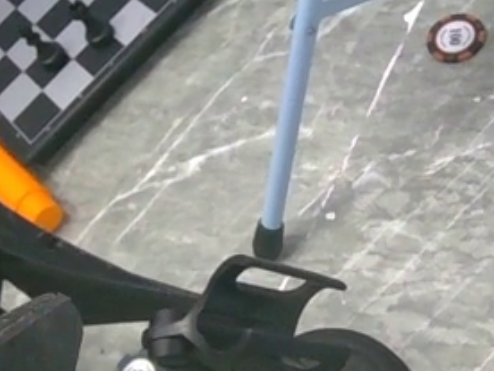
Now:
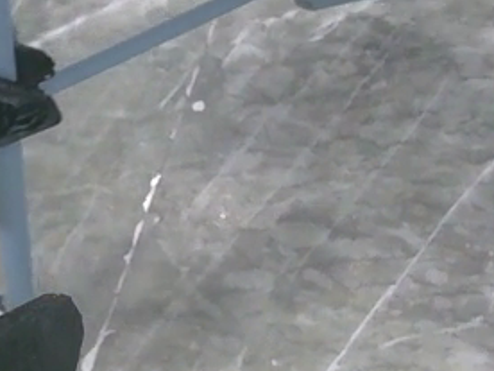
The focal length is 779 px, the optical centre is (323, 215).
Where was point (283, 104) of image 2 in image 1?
[399, 220]
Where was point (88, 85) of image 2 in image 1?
[243, 192]
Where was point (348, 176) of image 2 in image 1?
[447, 279]
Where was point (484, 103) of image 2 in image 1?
out of view
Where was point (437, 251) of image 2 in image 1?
out of view
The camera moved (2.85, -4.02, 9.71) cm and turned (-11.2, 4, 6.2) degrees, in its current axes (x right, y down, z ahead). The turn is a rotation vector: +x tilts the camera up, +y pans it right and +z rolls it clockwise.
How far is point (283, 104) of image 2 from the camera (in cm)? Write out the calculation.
Match in image 1: (399, 220)
Lens distortion: small
Without the rotation = (399, 220) rotated by (11.2, -4, -6.2) degrees = (337, 61)
Shift in x = 337 - 283 = 54 px
Pixels from centre = 337 - 323 = 14 px
Depth = (focal length × move right - pixels from centre × move ahead) / shift = (779 × 2.85 - 14 × 9.71) / 54 = (2220.15 - 135.94) / 54 = 2084.21 / 54 = 38.6 cm
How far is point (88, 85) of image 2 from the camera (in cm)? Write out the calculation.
Match in image 1: (243, 192)
Lens distortion: small
Without the rotation = (243, 192) rotated by (11.2, -4, -6.2) degrees = (174, 48)
Shift in x = 174 - 88 = 86 px
Pixels from centre = 174 - 323 = -149 px
Depth = (focal length × move right - pixels from centre × move ahead) / shift = (779 × 2.85 - (-149) × 9.71) / 86 = (2220.15 - (-1446.79)) / 86 = 3666.94 / 86 = 42.6 cm
